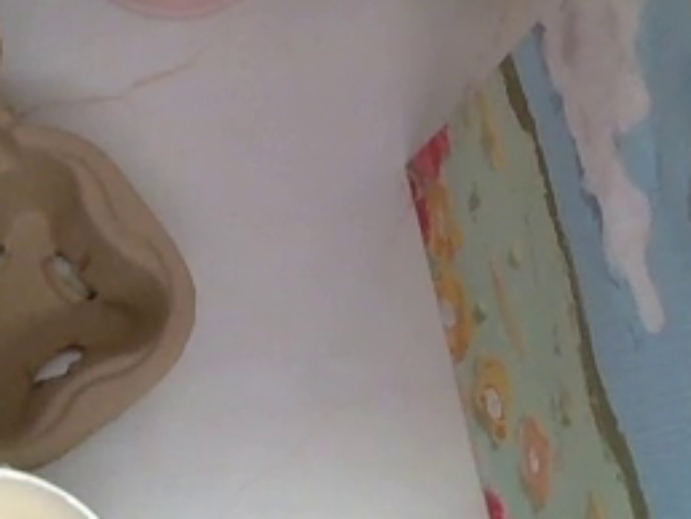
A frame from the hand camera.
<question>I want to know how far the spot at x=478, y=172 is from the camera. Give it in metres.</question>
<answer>0.38 metres</answer>
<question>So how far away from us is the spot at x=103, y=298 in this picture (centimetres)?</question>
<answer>40 centimetres</answer>
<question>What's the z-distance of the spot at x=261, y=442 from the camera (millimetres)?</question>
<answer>414 millimetres</answer>
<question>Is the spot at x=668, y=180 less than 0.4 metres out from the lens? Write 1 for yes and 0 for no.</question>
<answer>1</answer>
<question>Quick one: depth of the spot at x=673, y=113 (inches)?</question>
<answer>10 inches</answer>
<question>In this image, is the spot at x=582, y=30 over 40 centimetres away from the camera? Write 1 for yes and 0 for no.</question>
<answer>0</answer>
